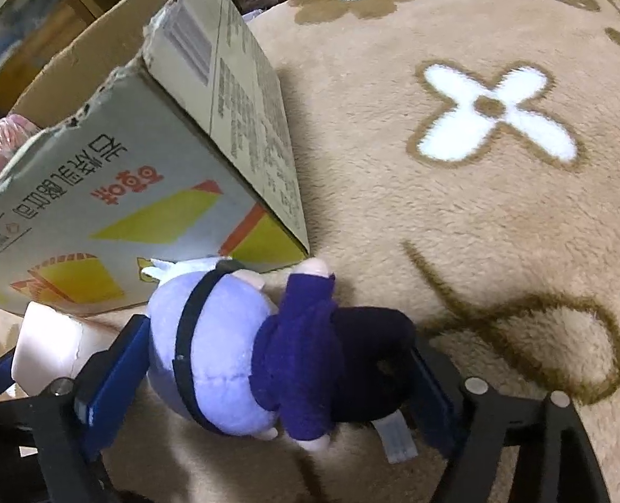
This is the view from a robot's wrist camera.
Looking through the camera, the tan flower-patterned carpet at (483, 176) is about 13.0 centimetres away.
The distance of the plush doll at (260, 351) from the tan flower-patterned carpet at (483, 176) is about 11.8 centimetres.
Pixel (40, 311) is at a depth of 12.9 centimetres.
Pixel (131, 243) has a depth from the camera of 11.0 centimetres.
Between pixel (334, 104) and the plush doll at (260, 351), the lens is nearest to the plush doll at (260, 351).
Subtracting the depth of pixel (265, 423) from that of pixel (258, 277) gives 2.4 centimetres.
